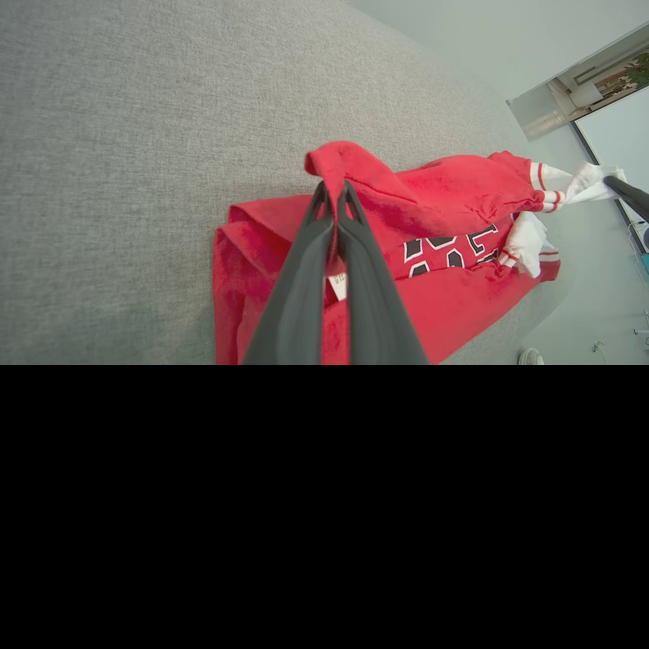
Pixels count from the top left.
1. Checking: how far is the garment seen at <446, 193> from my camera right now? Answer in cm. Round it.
21
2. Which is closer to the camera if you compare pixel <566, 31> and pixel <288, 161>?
pixel <288, 161>
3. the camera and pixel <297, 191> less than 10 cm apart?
no
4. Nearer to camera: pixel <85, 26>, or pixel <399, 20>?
pixel <85, 26>
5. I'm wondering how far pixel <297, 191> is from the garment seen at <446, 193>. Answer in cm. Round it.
13
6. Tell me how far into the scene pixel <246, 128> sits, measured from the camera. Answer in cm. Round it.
17
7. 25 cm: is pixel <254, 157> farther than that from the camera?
no
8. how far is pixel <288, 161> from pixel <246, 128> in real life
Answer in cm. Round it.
4
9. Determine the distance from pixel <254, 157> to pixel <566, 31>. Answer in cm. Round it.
118
